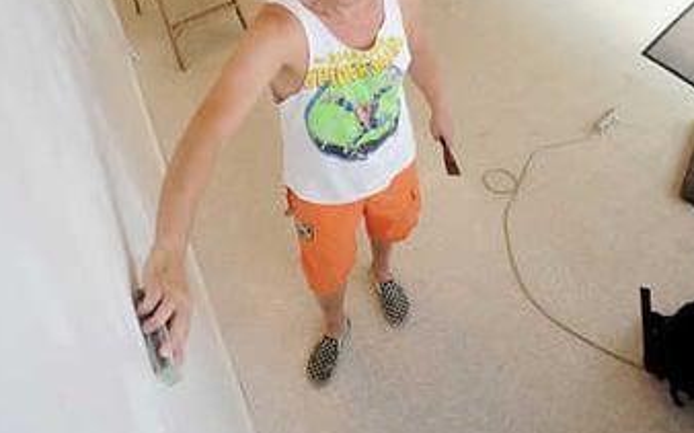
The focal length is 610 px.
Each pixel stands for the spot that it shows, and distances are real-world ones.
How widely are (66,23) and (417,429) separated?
1400mm

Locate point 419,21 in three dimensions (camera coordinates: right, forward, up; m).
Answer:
(0.18, 1.44, 0.47)

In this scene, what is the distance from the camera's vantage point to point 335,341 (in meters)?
2.03

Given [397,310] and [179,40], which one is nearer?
[397,310]

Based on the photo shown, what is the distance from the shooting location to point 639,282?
213cm

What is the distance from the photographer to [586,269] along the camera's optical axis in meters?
2.19

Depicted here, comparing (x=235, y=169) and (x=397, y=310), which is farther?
(x=235, y=169)

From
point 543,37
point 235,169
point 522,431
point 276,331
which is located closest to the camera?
point 522,431

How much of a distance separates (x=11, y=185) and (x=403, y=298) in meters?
1.75

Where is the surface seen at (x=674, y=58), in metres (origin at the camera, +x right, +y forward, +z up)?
(1.74, 2.99, 0.84)

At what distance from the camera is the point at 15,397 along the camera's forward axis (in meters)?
0.37

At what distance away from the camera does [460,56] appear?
3.13m

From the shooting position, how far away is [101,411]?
527 millimetres

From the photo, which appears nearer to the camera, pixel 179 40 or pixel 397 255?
pixel 397 255

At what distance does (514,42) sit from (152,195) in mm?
2279

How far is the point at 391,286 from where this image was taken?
7.06ft

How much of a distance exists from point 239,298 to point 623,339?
1.33 meters

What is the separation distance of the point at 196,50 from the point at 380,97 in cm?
223

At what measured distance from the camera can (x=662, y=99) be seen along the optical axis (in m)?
2.78

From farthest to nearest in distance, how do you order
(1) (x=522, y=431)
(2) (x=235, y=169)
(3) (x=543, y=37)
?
(3) (x=543, y=37)
(2) (x=235, y=169)
(1) (x=522, y=431)

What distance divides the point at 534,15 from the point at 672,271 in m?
1.87

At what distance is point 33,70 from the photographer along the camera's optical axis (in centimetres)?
69

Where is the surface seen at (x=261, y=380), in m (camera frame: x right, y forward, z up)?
(-0.25, 2.03, -0.51)
